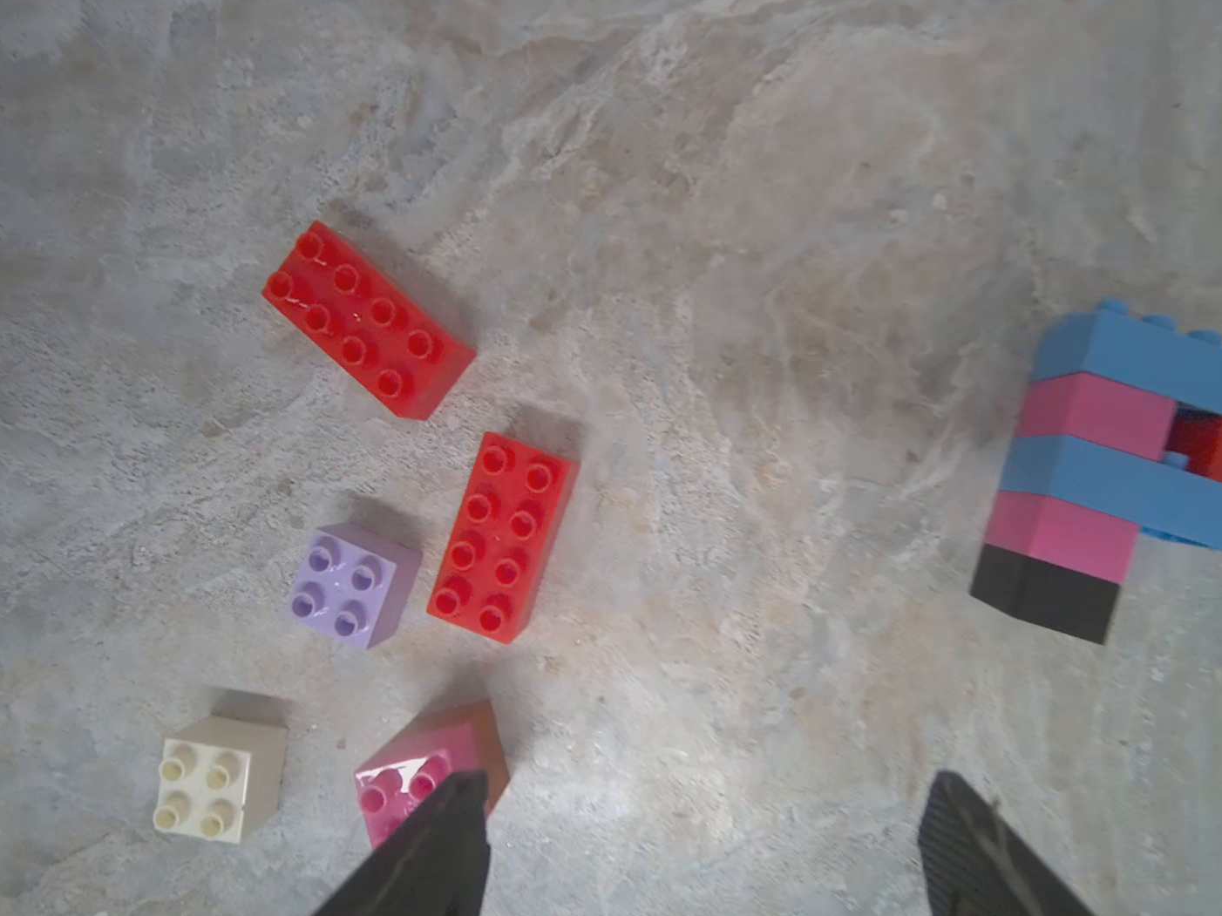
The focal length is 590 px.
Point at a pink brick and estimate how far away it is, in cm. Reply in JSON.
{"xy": [1087, 406], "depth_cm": 18.8}
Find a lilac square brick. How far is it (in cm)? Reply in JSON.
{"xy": [355, 577], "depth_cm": 20.4}
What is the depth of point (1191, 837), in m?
0.222
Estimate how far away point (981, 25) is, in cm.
21.7
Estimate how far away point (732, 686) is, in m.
0.224
